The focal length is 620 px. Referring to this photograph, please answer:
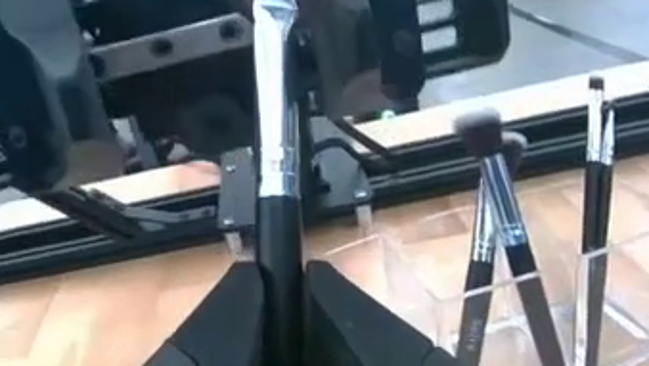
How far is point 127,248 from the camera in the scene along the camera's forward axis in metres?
0.522

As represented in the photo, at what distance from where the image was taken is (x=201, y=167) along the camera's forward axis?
0.657 m

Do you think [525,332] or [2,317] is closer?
[525,332]

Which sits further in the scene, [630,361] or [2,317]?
[2,317]

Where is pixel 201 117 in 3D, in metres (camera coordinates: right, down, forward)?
(-0.039, -0.021, 0.195)

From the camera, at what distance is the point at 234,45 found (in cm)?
18.5

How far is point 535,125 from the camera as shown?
582 millimetres

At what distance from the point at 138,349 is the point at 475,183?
0.984ft

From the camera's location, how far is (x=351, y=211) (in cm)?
51.0

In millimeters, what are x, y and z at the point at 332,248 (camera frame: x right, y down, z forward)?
(4, 51, 491)

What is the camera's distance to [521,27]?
3.505 metres

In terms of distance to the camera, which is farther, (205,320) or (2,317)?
(2,317)

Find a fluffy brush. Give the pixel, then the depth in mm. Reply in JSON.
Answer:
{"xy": [276, 144], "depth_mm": 109}

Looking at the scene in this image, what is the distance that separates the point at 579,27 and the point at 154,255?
3.276m

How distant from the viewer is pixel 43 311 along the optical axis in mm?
471

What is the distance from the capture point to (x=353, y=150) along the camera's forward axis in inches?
21.68

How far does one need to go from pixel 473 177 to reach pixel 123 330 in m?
0.305

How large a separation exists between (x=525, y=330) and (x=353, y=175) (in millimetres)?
197

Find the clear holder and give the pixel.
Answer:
[646, 288]
